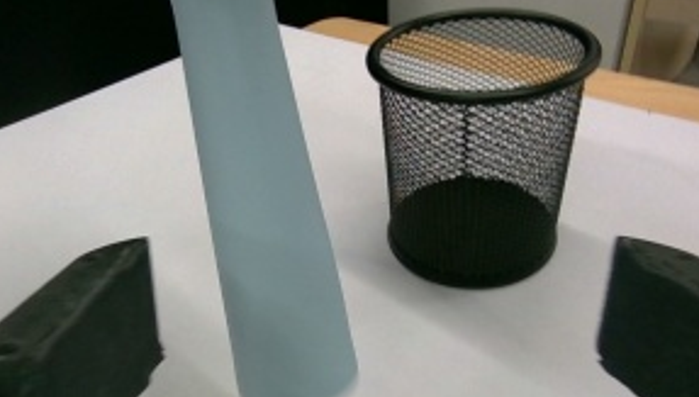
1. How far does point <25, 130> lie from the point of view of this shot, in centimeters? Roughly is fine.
It's roughly 44cm from the lens.
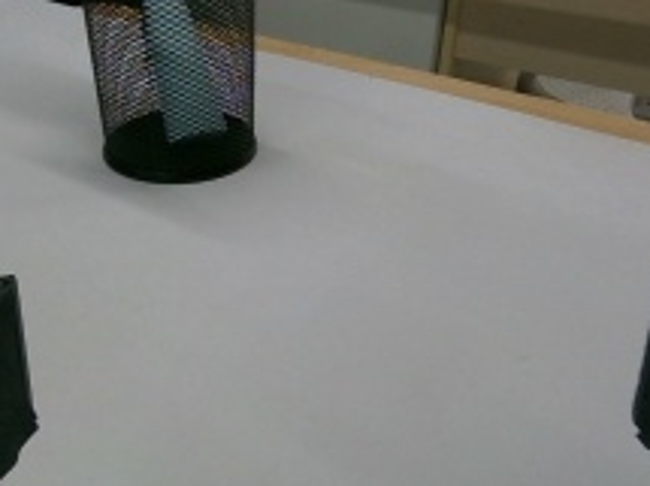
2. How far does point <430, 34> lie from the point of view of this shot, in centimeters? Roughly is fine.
It's roughly 151cm from the lens.
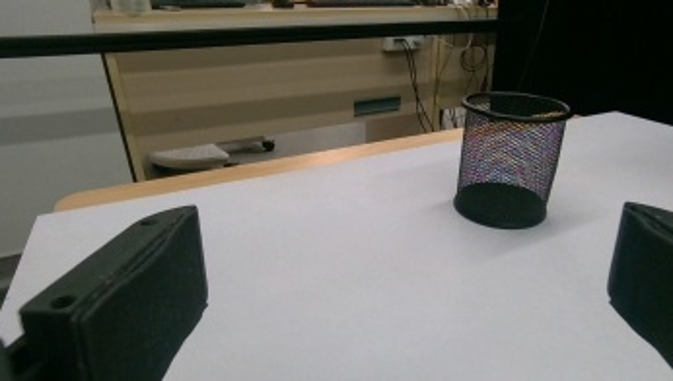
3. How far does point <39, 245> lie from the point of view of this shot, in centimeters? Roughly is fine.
It's roughly 35cm from the lens.
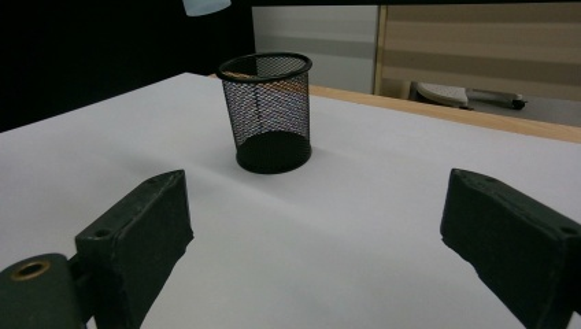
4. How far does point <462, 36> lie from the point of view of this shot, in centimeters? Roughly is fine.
It's roughly 119cm from the lens.
